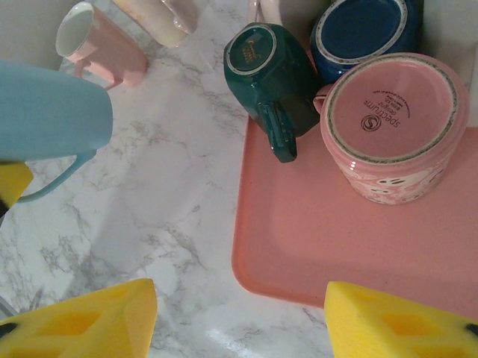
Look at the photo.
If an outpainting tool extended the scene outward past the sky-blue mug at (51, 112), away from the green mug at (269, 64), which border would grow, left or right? left
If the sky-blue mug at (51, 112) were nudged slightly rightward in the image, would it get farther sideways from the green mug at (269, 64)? no
